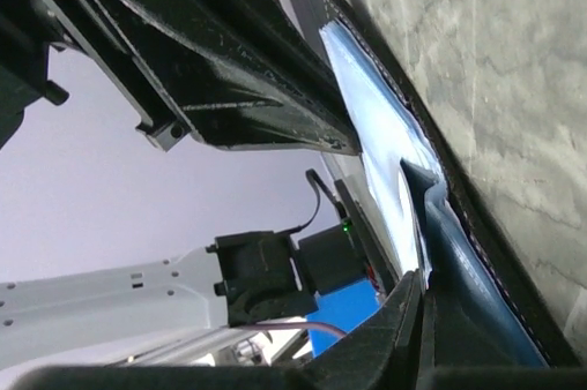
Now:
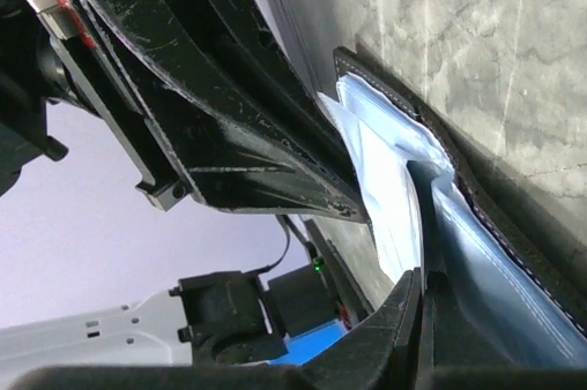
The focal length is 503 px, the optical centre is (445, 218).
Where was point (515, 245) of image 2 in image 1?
[489, 254]
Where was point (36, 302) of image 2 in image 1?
[92, 255]
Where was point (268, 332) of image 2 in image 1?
[298, 290]
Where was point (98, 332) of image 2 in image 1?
[142, 284]
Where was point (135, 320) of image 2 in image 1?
[175, 273]
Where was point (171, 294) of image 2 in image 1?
[208, 251]
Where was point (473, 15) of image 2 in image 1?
[438, 13]
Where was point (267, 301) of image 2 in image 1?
[298, 260]
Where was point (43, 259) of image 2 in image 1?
[95, 215]
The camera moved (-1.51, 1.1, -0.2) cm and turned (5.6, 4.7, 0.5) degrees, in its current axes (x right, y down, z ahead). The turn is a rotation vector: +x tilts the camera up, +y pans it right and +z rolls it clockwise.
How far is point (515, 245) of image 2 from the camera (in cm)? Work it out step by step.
In image 1: (489, 254)
Lens distortion: small
Without the rotation = (489, 254) rotated by (-5.6, -4.7, -0.5) degrees = (448, 304)
Shift in x = 448 - 515 = -67 px
Pixels from centre = 448 - 445 = 3 px
Depth = (focal length * move right - pixels from centre * move ahead) / shift = (503 * (-1.51) - 3 * (-0.2)) / (-67) = (-759.53 - (-0.6)) / (-67) = -758.93 / (-67) = 11.3 cm
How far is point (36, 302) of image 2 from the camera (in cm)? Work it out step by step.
In image 1: (92, 255)
Lens distortion: too large to triangulate
Depth by eye ≈ 63.4 cm
